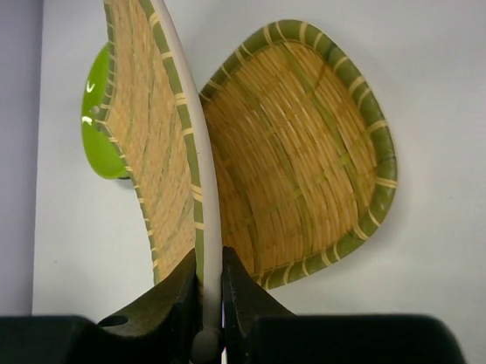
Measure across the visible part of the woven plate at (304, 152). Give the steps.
Physical size ≈ 15.9 cm
Edges: (281, 21), (320, 269)
Apparent size = √((320 - 281)² + (269 - 21)²) = 251 px
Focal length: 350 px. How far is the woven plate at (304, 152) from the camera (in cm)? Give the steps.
Depth = focal length · physical size / apparent size = 350 · 15.9 / 251 = 22.2 cm
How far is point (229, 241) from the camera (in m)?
0.276
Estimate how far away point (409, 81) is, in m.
0.196
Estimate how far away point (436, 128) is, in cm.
18.6
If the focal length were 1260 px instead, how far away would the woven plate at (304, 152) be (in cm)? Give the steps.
Depth = focal length · physical size / apparent size = 1260 · 15.9 / 251 = 79.8 cm
